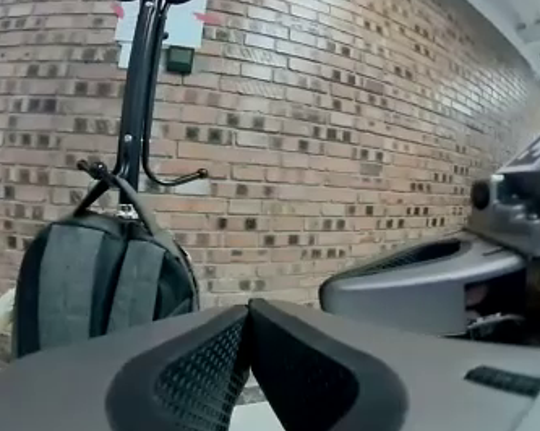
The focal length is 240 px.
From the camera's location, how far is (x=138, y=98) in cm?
34.3

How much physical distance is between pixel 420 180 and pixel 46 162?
62.90 inches

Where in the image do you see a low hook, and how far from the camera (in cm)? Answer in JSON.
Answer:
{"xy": [94, 170], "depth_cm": 25.6}

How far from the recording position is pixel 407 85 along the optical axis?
1.024 m

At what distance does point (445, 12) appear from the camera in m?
1.063

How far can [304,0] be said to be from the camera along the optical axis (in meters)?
0.772

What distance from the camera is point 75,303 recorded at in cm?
24.2

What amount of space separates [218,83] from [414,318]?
84.0cm

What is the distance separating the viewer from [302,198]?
36.57 inches

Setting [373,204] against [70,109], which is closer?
[70,109]

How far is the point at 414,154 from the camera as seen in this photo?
43.57 inches

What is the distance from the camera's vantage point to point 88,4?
515 millimetres

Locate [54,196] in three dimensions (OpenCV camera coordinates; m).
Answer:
(-0.702, -0.045, 0.626)

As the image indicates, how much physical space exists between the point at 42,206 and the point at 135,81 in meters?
0.629

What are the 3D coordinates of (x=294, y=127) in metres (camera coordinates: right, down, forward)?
(0.093, -0.324, 0.863)

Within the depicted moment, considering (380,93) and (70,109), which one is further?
(380,93)

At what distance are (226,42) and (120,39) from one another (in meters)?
0.364
